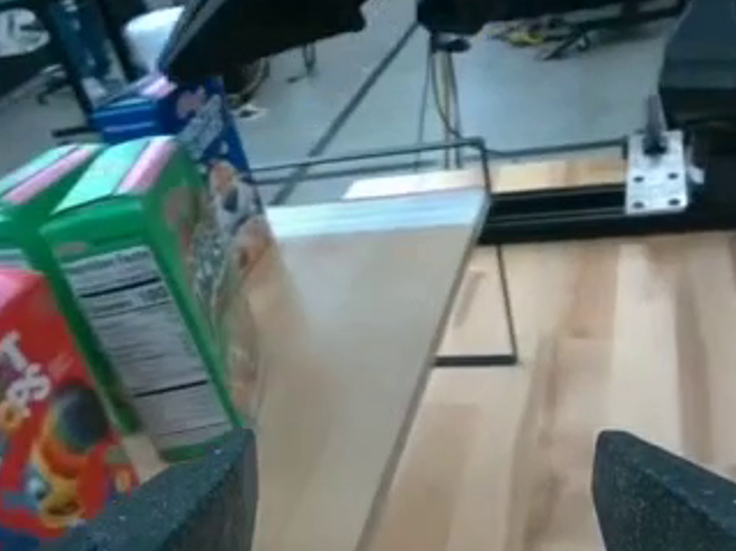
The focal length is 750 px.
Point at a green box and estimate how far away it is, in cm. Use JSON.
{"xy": [134, 234], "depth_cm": 28.3}
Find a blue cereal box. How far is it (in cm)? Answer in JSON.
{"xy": [176, 109], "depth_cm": 40.4}
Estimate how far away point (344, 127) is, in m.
3.670
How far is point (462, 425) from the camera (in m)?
0.525
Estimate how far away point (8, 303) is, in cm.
22.5
